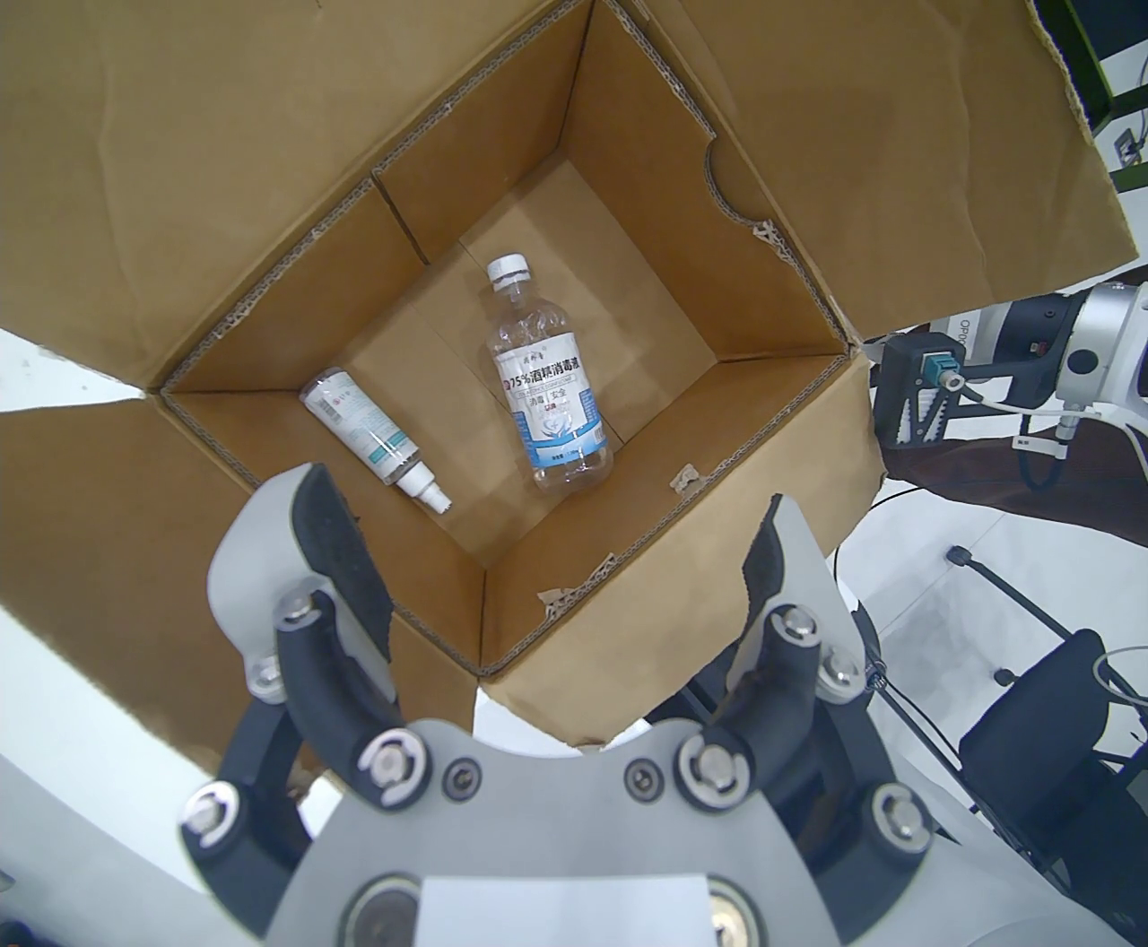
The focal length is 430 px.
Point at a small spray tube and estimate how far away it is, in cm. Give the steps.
Pixel: (368, 436)
Opposite edges: (315, 378), (444, 513)
Apparent size = sqrt((444 - 315)^2 + (513 - 378)^2) = 187 px
Actual size: about 14.1 cm
Distance = focal length * actual size / apparent size = 430 * 14.1 / 187 = 32.4 cm
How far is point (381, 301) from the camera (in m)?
0.321
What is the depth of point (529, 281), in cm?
31.9
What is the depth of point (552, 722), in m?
0.245
